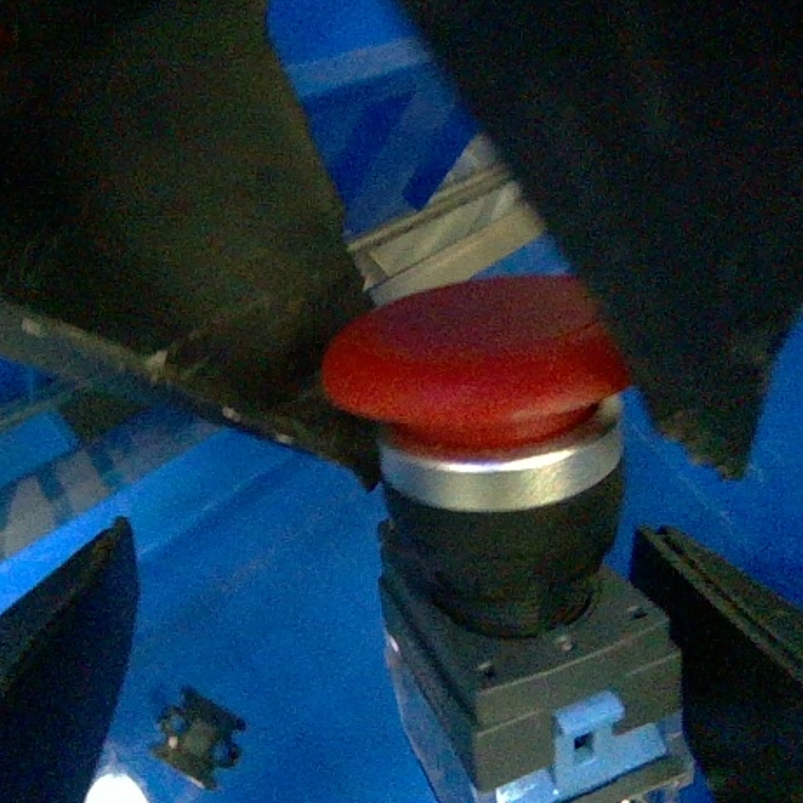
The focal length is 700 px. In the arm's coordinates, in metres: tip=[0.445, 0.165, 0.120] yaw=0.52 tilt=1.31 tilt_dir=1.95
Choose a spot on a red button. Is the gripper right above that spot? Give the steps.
Red button: pixel (485, 357)
Where the gripper would land: (380, 549)
Gap right in the image ≈ -0.016 m (measured in the arm's xy plane; from this camera angle, the point appears right of the landing spot)
Gap up in the image ≈ -0.006 m (measured in the arm's xy plane; from this camera angle, the point appears above the landing spot)
Image right, in the arm's axes = (cos(yaw), sin(yaw)) = (cos(0.52), sin(0.52)) = (0.868, 0.497)
Image up, in the arm's axes = (-sin(yaw), cos(yaw)) = (-0.497, 0.868)
Move = gap right × image right + gap up × image up = -0.016 × (0.868, 0.497) + (-0.006) × (-0.497, 0.868) = (-0.011, -0.013) m
New position = tip + move = (0.445, 0.165) + (-0.011, -0.013) = (0.434, 0.152) m
Distance to move = √((-0.011)² + (-0.013)²) = 0.017 m
Lined up (within 0.02 m)? 0.017 < 0.02, so yes
